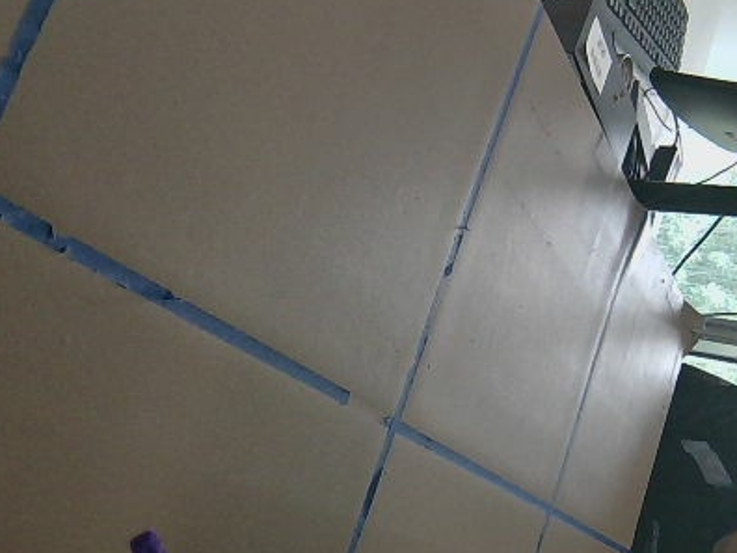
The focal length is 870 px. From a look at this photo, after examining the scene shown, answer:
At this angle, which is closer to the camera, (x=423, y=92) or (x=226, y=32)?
(x=226, y=32)

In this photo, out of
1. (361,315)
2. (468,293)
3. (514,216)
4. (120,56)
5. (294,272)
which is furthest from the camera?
(514,216)

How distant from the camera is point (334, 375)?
1.986 feet

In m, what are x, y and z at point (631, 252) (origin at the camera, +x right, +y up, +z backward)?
(0.339, 0.032, -1.102)

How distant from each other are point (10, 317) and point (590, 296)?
0.74 metres

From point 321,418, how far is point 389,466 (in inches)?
4.38

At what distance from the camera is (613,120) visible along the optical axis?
1.06 m

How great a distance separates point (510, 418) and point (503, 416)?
22 mm

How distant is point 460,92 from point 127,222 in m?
0.34

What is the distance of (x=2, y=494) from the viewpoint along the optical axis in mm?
405

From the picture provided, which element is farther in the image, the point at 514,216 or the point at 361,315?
the point at 514,216

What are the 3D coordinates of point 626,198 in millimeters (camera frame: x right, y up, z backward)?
(317, 96, -1057)

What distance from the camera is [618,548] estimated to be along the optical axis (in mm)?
1264

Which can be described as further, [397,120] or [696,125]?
[696,125]

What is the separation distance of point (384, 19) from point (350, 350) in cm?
22.8

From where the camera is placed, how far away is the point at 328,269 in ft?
1.91

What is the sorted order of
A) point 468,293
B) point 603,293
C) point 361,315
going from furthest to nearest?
point 603,293, point 468,293, point 361,315

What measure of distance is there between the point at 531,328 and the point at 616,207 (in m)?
0.24

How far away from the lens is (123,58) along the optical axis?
16.94 inches

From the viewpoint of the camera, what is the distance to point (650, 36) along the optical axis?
1.27m

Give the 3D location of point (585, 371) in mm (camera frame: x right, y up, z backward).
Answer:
(261, -114, -1024)

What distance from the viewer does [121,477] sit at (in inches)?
18.12

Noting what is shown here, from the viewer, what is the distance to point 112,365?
1.466 feet
